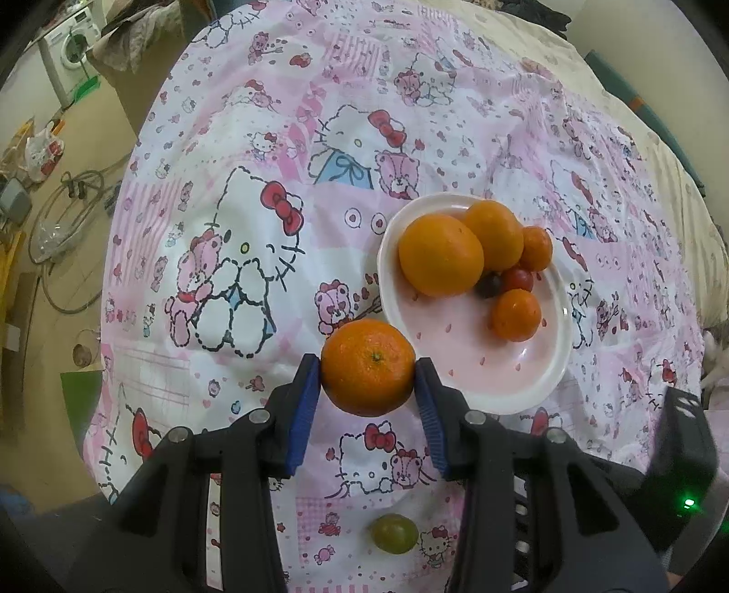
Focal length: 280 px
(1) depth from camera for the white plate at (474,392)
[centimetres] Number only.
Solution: 17.6
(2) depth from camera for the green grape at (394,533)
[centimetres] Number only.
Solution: 13.3
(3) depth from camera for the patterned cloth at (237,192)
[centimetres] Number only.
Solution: 18.3
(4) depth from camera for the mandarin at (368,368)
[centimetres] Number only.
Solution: 10.9
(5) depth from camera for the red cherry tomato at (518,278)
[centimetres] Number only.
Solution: 22.2
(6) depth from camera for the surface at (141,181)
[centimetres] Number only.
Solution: 19.1
